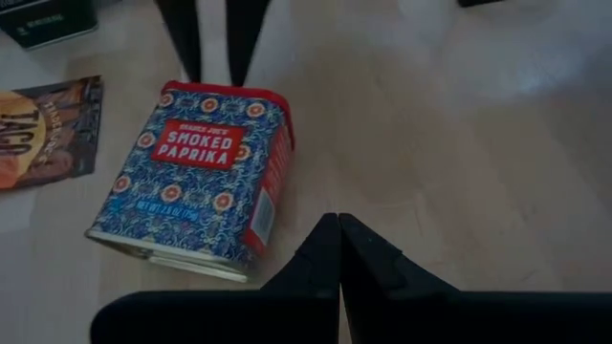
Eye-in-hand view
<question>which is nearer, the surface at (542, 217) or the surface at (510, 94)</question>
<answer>surface at (542, 217)</answer>
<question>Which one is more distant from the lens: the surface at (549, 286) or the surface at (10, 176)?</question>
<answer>surface at (10, 176)</answer>
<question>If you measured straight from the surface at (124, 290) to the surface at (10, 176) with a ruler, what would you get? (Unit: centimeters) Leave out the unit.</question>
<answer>10.5</answer>
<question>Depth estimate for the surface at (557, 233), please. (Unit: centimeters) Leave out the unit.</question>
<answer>15.6</answer>
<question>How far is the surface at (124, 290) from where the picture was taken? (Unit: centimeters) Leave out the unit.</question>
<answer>15.1</answer>
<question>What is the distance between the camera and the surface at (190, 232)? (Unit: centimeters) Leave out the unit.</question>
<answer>11.5</answer>
